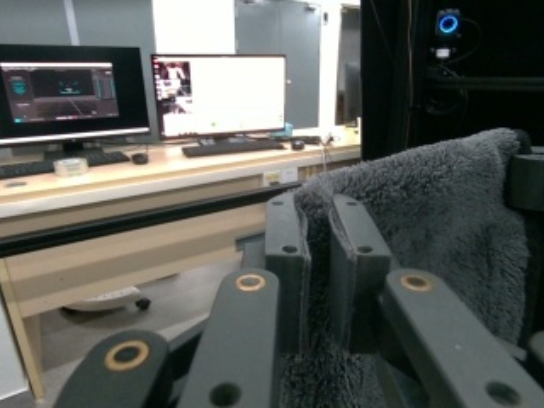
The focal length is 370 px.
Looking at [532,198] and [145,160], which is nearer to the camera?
[532,198]

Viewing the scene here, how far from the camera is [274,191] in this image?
3.914 feet

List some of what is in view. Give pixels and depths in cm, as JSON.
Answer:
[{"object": "frame bar", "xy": [84, 233], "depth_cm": 90.3}, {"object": "towel", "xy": [432, 221], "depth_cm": 15.2}]

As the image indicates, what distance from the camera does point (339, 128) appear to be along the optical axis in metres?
2.06

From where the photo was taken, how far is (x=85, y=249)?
1.25m

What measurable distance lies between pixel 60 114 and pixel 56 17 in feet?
1.46

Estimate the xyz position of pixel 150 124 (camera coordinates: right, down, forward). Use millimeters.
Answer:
(-528, -344, 1606)

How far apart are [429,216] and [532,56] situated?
1.29 metres

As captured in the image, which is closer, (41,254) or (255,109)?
(41,254)

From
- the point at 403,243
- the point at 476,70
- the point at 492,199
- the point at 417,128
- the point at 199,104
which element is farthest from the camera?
the point at 199,104

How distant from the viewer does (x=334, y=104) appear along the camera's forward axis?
515.0cm

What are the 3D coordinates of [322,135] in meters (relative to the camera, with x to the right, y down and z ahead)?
(0.259, -0.355, 1.907)

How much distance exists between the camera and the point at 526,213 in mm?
172

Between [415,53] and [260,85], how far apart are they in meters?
0.70

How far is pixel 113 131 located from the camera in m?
1.53

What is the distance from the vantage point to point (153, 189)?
125.6 cm

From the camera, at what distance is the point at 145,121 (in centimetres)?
158.9

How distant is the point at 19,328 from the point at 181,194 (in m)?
0.67
